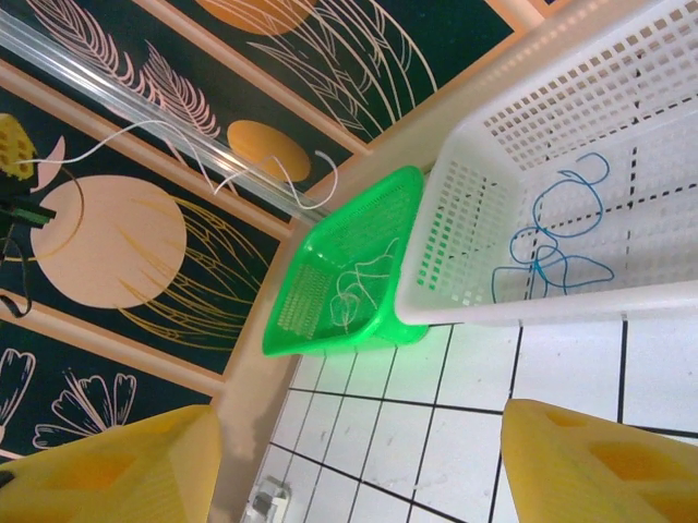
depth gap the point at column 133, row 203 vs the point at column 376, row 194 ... 149 mm
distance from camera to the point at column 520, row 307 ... 300 mm
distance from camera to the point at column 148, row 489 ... 64 mm
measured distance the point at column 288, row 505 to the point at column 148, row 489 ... 652 mm
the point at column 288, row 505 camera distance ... 630 mm
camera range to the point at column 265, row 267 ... 924 mm
